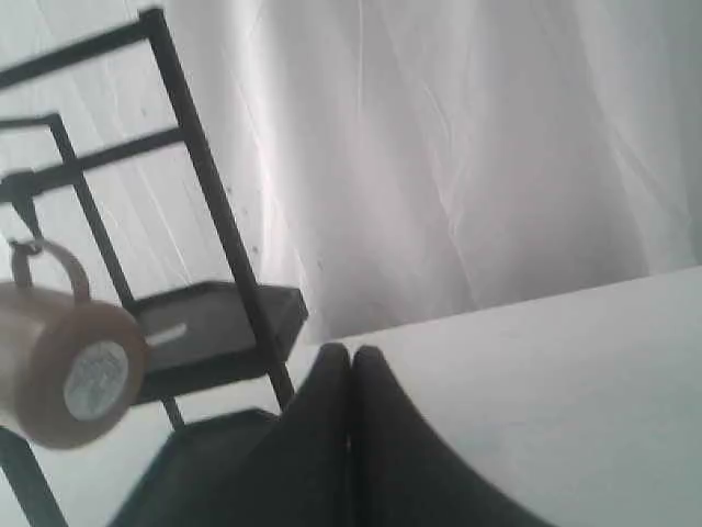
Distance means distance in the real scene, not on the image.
Q: Next, the distance between pixel column 598, row 118 and pixel column 668, row 115. Roughly is fine. Answer in a sentence.
A: Taking depth into account, pixel column 598, row 118 and pixel column 668, row 115 are 9 centimetres apart.
Q: what is distance of pixel column 668, row 115 to the camera
Roughly is fine. Answer in a sentence.
A: From the viewpoint of this photo, pixel column 668, row 115 is 72 centimetres away.
Q: What distance is pixel column 598, row 118 from the camera at? Roughly is fine. Answer in a sentence.
A: The distance between the lens and pixel column 598, row 118 is 74 centimetres.
Q: Please tell me the depth of pixel column 196, row 137 as seen from the camera. Roughly is fine. Answer in a sentence.
A: From the lens, pixel column 196, row 137 is about 33 centimetres away.
